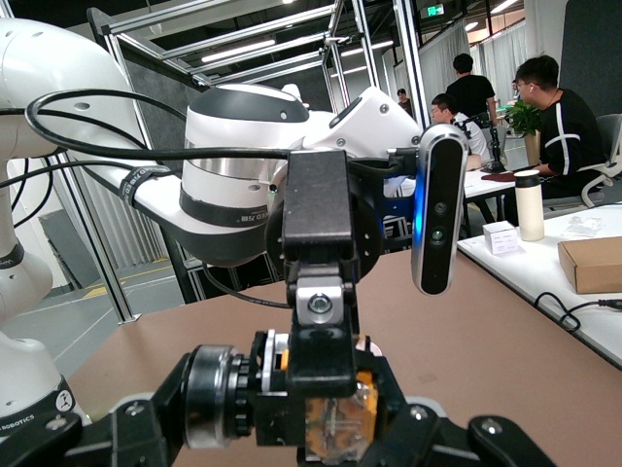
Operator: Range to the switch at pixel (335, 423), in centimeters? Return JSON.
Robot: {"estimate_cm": 12.2}
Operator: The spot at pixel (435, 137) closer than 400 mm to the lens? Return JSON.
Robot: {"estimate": true}
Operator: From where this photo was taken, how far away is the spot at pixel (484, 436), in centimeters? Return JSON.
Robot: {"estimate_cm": 9.9}
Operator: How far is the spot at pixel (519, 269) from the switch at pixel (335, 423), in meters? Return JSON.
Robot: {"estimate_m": 1.059}
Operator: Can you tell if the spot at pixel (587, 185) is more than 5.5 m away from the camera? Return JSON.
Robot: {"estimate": false}
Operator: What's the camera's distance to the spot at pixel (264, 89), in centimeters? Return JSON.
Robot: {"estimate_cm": 31.9}
